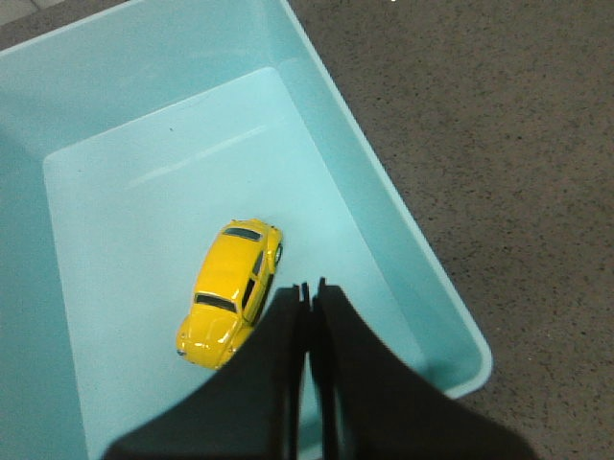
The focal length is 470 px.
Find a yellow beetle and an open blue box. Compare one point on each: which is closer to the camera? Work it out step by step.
Yellow beetle: at (231, 292), depth ~ 29.5 cm
Open blue box: at (154, 115), depth ~ 41.6 cm
Comparison: 29.5 < 41.6
Closer: yellow beetle
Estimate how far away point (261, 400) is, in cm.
6.9
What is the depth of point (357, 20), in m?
0.445
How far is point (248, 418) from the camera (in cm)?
6.4
